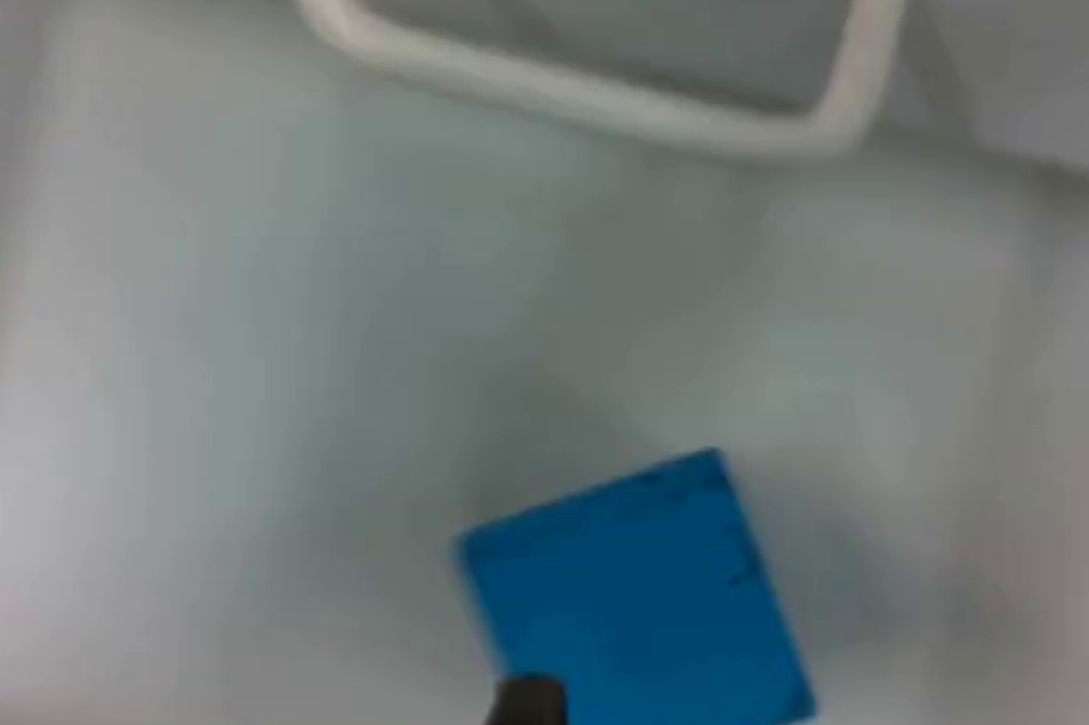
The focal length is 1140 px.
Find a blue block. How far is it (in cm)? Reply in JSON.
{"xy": [625, 589], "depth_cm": 19.8}
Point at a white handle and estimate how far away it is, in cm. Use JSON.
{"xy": [362, 36], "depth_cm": 13.6}
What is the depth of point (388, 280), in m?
0.27
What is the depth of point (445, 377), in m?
0.27
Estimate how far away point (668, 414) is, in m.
0.27
